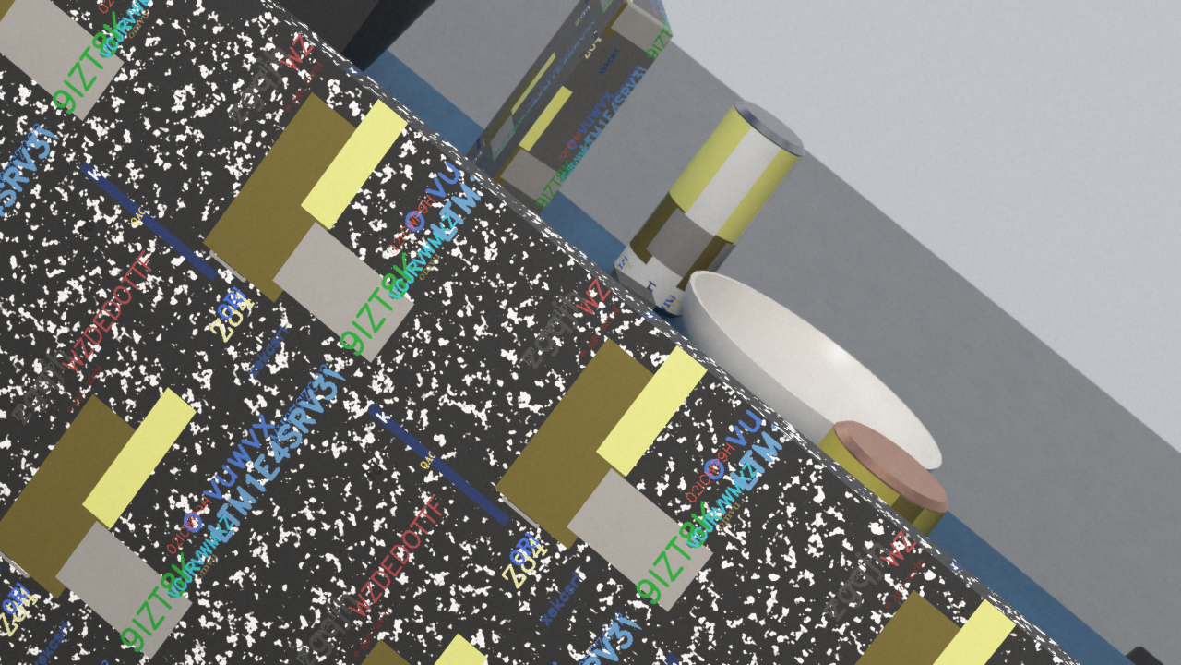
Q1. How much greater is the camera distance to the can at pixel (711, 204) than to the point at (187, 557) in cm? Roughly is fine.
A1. That's about 85 cm.

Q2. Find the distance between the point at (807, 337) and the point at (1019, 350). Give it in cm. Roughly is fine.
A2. ~412 cm

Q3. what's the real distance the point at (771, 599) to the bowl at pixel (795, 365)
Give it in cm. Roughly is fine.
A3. It comes to 96 cm.

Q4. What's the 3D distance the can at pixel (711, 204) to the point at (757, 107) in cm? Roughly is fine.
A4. The distance is about 7 cm.

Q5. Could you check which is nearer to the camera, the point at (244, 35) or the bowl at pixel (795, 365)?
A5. Pretty sure it's the point at (244, 35).

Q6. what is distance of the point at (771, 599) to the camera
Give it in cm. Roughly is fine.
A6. I'd say 194 cm.

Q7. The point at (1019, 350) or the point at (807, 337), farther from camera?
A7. The point at (1019, 350) lies farther out.

